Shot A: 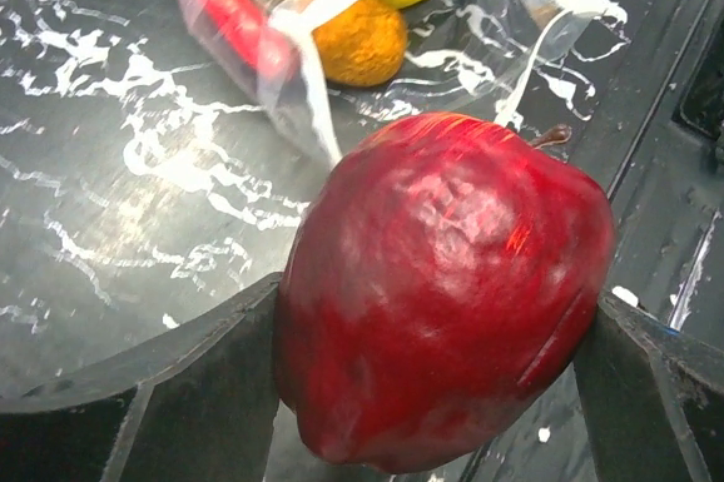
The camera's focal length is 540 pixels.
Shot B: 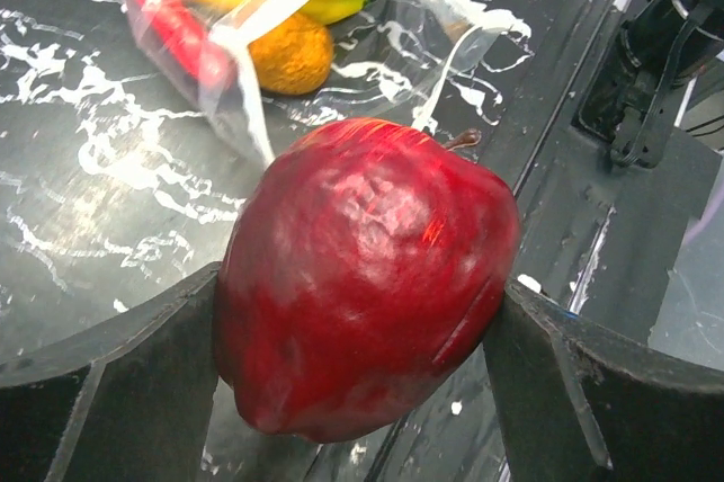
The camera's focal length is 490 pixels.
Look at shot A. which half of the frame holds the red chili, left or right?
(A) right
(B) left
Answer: B
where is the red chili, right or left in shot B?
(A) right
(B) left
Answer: B
